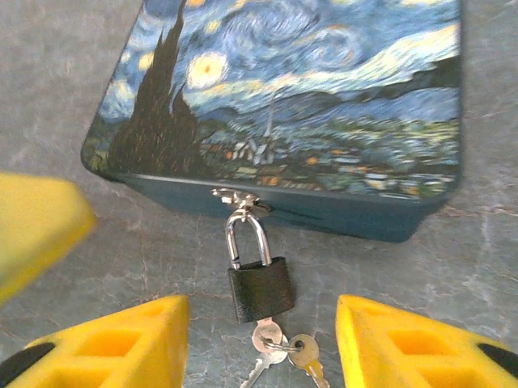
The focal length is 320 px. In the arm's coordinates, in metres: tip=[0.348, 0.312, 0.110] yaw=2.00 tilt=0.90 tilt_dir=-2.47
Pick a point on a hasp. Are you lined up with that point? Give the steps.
Hasp: pixel (239, 198)
Spot straight below the gripper: (310, 318)
Gap right in the picture ≈ -0.020 m
Gap up in the picture ≈ 0.049 m
Picture right, in the arm's axes = (cos(yaw), sin(yaw)) = (cos(2.00), sin(2.00)) = (-0.416, 0.909)
Picture up, in the arm's axes = (-sin(yaw), cos(yaw)) = (-0.909, -0.416)
Move = gap right × picture right + gap up × picture up = -0.020 × (-0.416, 0.909) + 0.049 × (-0.909, -0.416) = (-0.036, -0.039) m
Target = tip + move = (0.348, 0.312) + (-0.036, -0.039) = (0.312, 0.273) m
Length of the move = √((-0.036)² + (-0.039)²) = 0.053 m
Lined up (within 0.02 m)? 0.053 ≥ 0.02, so no
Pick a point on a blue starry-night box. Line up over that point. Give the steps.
Blue starry-night box: pixel (283, 106)
Spot straight below the gripper: (310, 318)
Gap right in the picture ≈ 0.004 m
Gap up in the picture ≈ 0.084 m
Picture right, in the arm's axes = (cos(yaw), sin(yaw)) = (cos(2.00), sin(2.00)) = (-0.416, 0.909)
Picture up, in the arm's axes = (-sin(yaw), cos(yaw)) = (-0.909, -0.416)
Move = gap right × picture right + gap up × picture up = 0.004 × (-0.416, 0.909) + 0.084 × (-0.909, -0.416) = (-0.078, -0.031) m
Target = tip + move = (0.348, 0.312) + (-0.078, -0.031) = (0.270, 0.281) m
Length of the move = √((-0.078)² + (-0.031)²) = 0.084 m
Lined up already (within 0.02 m)? 0.084 ≥ 0.02, so no
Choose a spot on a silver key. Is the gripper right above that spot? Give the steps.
Silver key: pixel (271, 335)
Spot straight below the gripper: (310, 318)
Gap right in the picture ≈ -0.022 m
Gap up in the picture ≈ -0.009 m
Picture right, in the arm's axes = (cos(yaw), sin(yaw)) = (cos(2.00), sin(2.00)) = (-0.416, 0.909)
Picture up, in the arm's axes = (-sin(yaw), cos(yaw)) = (-0.909, -0.416)
Move = gap right × picture right + gap up × picture up = -0.022 × (-0.416, 0.909) + (-0.009) × (-0.909, -0.416) = (0.017, -0.016) m
Target = tip + move = (0.348, 0.312) + (0.017, -0.016) = (0.365, 0.296) m
Length of the move = √(0.017² + (-0.016)²) = 0.023 m
Lined up (within 0.02 m)? 0.023 ≥ 0.02, so no
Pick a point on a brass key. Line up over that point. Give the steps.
Brass key: pixel (301, 352)
Spot straight below the gripper: (310, 318)
Gap right in the picture ≈ -0.006 m
Gap up in the picture ≈ -0.017 m
Picture right, in the arm's axes = (cos(yaw), sin(yaw)) = (cos(2.00), sin(2.00)) = (-0.416, 0.909)
Picture up, in the arm's axes = (-sin(yaw), cos(yaw)) = (-0.909, -0.416)
Move = gap right × picture right + gap up × picture up = -0.006 × (-0.416, 0.909) + (-0.017) × (-0.909, -0.416) = (0.018, 0.002) m
Target = tip + move = (0.348, 0.312) + (0.018, 0.002) = (0.366, 0.314) m
Length of the move = √(0.018² + 0.002²) = 0.018 m
Lined up already (within 0.02 m)? 0.018 < 0.02, so yes
